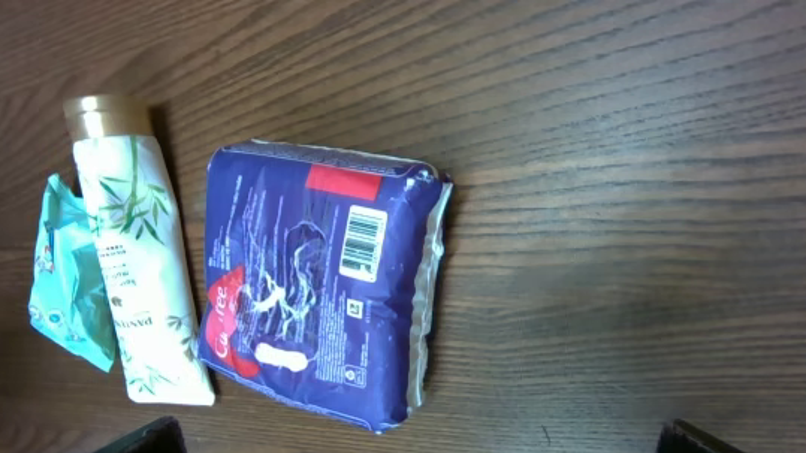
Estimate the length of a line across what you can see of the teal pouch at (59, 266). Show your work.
Physical size ≈ 12.1 cm
Endpoints: (43, 195), (79, 355)
Apparent size = √((79 − 43)² + (355 − 195)²) = 164 px
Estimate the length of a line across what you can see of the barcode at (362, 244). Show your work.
Physical size ≈ 3.3 cm
Endpoints: (356, 278), (369, 209)
Apparent size = √((369 − 356)² + (278 − 209)²) = 70 px
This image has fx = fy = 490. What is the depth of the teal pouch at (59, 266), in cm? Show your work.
Distance from the camera = focal length × physical size / apparent size = 490 × 12.1 / 164 = 36.2 cm
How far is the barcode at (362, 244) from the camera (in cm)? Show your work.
Distance from the camera = focal length × physical size / apparent size = 490 × 3.3 / 70 = 23.1 cm
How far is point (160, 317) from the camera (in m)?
0.328
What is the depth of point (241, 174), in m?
0.245
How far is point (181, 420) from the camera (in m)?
0.364
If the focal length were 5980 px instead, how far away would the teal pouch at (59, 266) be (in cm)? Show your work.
Distance from the camera = focal length × physical size / apparent size = 5980 × 12.1 / 164 = 441.2 cm
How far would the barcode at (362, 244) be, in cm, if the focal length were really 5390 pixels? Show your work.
Distance from the camera = focal length × physical size / apparent size = 5390 × 3.3 / 70 = 254.1 cm
